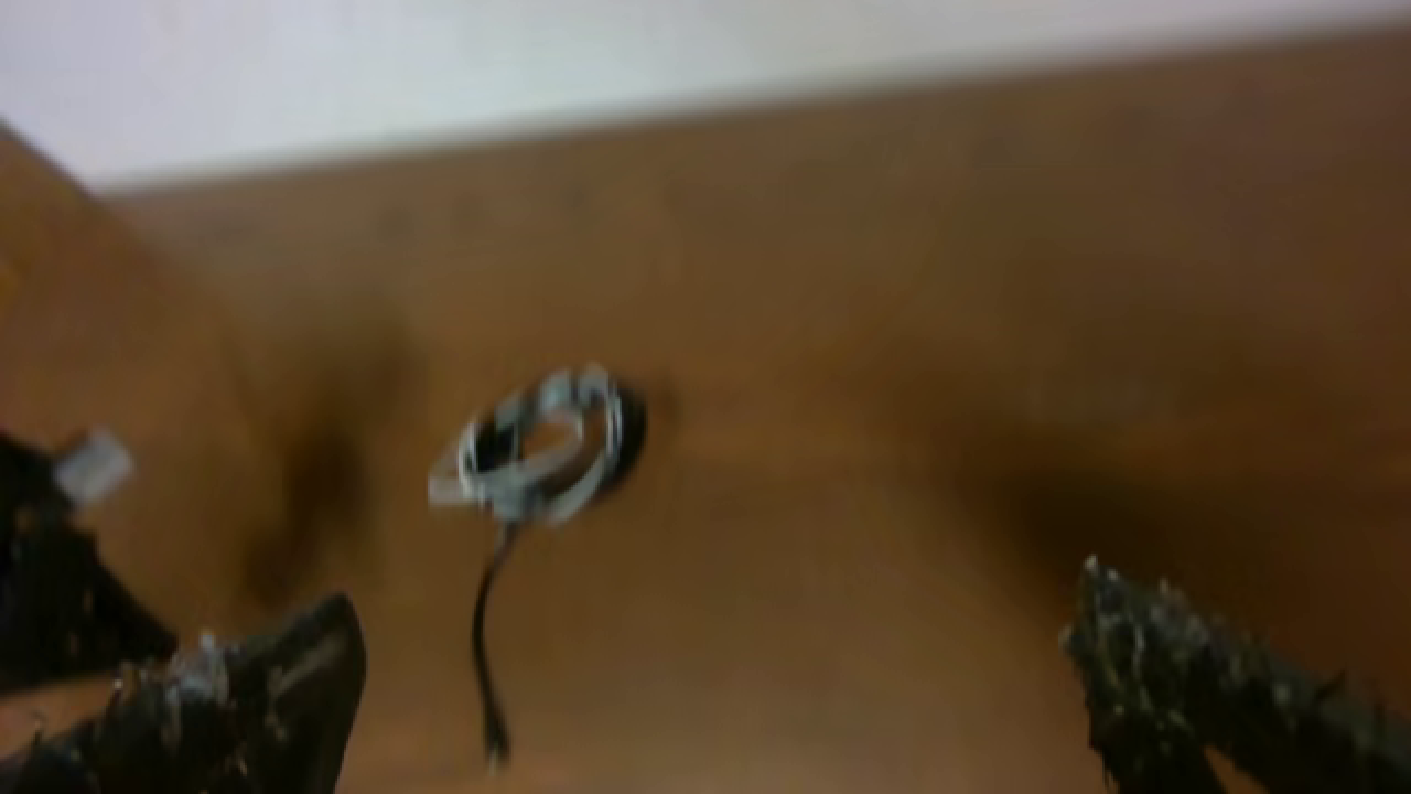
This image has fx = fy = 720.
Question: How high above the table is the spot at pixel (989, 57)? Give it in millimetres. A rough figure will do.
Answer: 15

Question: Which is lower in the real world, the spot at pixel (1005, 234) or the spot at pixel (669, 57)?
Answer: spot at pixel (1005, 234)

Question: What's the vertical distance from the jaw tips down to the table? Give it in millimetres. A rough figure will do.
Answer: 290

